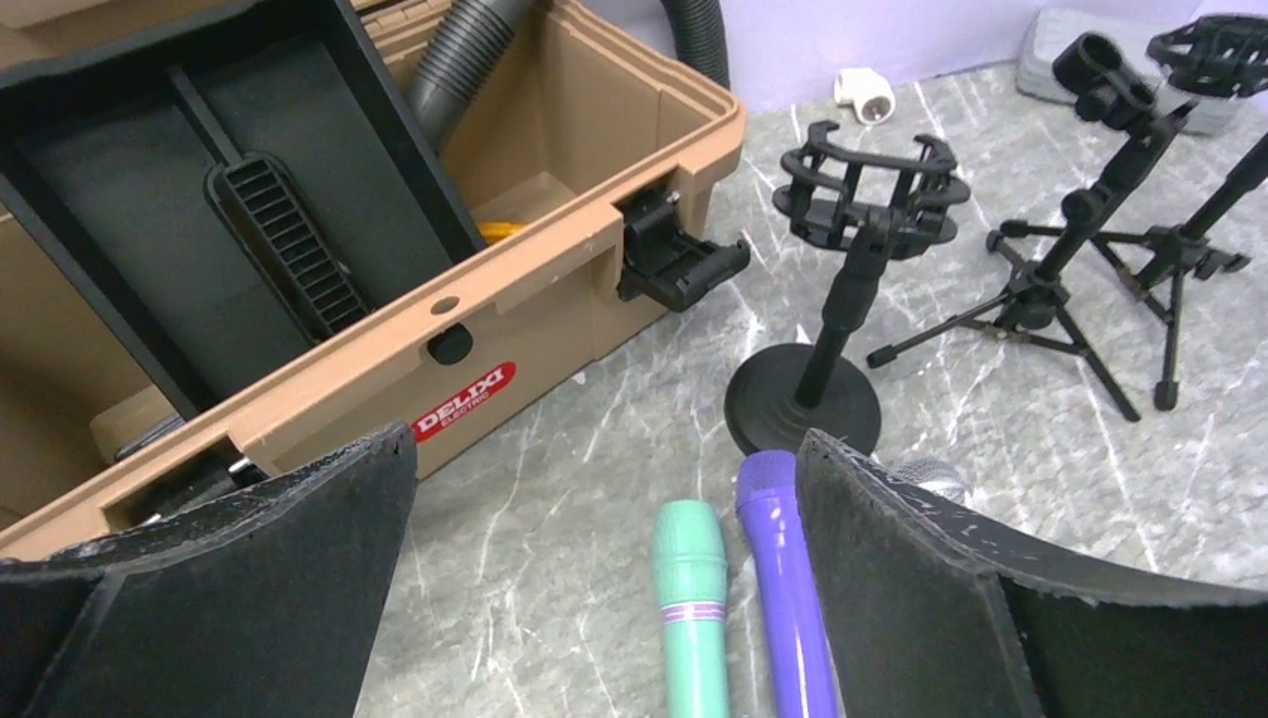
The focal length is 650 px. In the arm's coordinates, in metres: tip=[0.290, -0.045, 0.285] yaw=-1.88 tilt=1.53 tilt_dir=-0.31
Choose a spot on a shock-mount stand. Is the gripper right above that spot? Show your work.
Shock-mount stand: pixel (799, 389)
Where the gripper would land: (623, 681)
Offset right in the image ≈ 0.117 m
Offset up in the image ≈ 0.179 m
Image right, in the arm's axes = (cos(yaw), sin(yaw)) = (cos(-1.88), sin(-1.88)) = (-0.304, -0.953)
Image up, in the arm's axes = (-sin(yaw), cos(yaw)) = (0.953, -0.304)
Move = offset right × image right + offset up × image up = 0.117 × (-0.304, -0.953) + 0.179 × (0.953, -0.304) = (0.135, -0.166) m
Goal = tip + move = (0.290, -0.045) + (0.135, -0.166) = (0.425, -0.211) m
Length of the move = √(0.135² + (-0.166)²) = 0.214 m
Lined up (within 0.02 m)? 0.214 ≥ 0.02, so no
